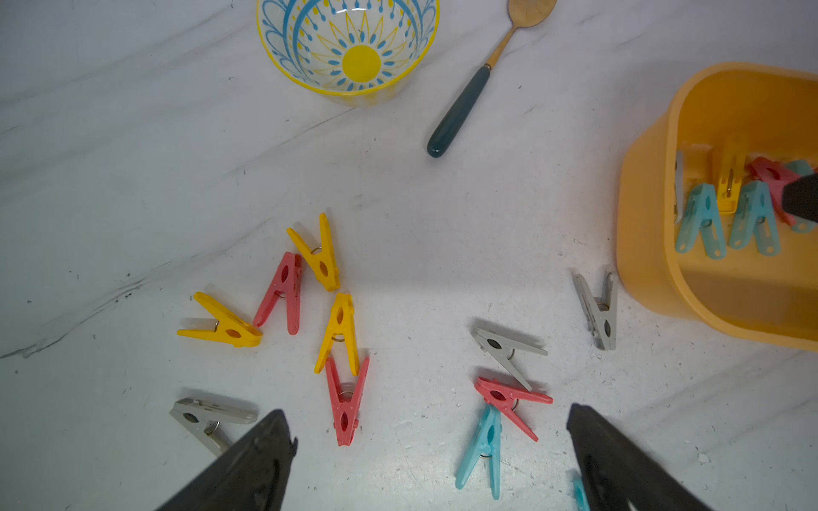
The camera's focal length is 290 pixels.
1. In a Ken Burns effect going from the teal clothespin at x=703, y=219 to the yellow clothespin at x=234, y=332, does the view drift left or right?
Left.
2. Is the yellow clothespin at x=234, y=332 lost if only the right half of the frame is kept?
Yes.
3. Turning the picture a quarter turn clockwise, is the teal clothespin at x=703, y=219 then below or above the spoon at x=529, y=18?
Below.
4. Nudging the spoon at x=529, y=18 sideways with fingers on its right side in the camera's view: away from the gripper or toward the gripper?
Toward the gripper.
